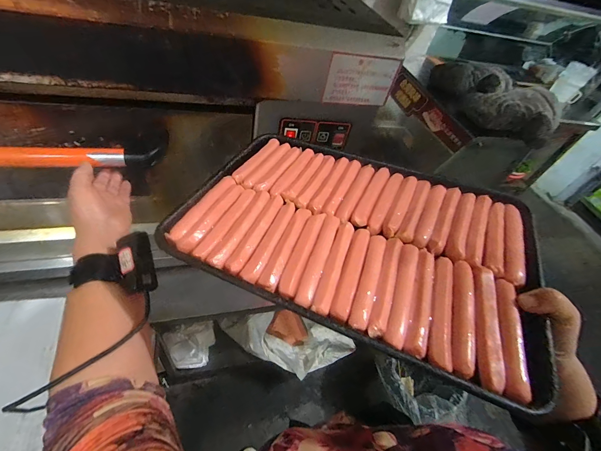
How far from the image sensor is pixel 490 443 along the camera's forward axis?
283 mm

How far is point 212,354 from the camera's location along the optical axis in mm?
1207

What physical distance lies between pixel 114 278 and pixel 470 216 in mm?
438

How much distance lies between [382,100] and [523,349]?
447mm

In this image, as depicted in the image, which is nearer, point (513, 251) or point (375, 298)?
point (375, 298)

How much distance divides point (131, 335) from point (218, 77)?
37.6 cm

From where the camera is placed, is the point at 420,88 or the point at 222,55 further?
the point at 420,88

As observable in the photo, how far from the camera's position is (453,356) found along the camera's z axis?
0.253 meters

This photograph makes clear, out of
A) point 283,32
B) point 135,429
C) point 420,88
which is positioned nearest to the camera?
point 135,429

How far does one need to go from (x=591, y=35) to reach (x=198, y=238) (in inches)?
110.79

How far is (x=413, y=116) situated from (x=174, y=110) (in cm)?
61.8

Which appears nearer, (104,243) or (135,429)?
(135,429)

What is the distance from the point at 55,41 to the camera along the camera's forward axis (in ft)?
1.232

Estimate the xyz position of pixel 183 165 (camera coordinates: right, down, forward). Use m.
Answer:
(-0.239, -0.122, 0.588)

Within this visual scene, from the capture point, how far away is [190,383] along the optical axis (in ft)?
3.926

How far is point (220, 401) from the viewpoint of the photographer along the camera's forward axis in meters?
1.211

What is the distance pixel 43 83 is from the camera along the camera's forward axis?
1.305 feet

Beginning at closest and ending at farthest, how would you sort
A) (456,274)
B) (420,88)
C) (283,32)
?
(456,274)
(283,32)
(420,88)

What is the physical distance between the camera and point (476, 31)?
2.119 meters

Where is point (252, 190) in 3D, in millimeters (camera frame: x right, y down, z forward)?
(-62, -45, 375)

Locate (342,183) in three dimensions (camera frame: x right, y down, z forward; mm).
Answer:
(58, -58, 394)

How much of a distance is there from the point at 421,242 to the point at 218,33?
1.276 feet

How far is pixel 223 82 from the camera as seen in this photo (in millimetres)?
453
